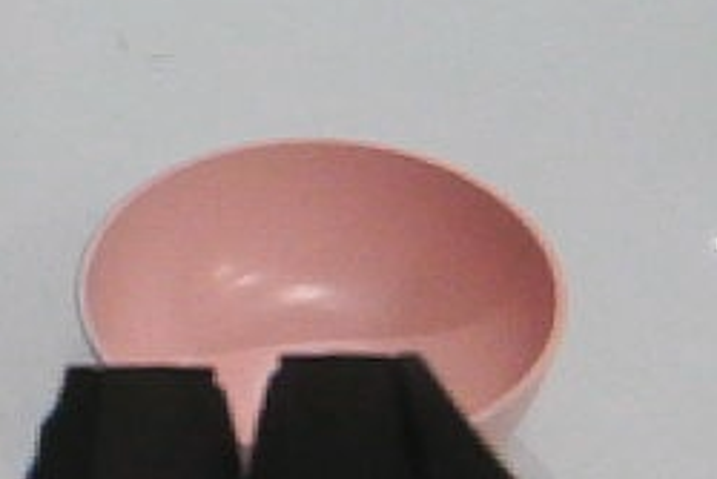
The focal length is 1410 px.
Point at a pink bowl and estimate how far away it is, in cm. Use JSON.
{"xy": [256, 256], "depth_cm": 45.1}
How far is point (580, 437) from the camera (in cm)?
41.5
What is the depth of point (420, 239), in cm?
44.0
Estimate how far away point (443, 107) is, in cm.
57.2
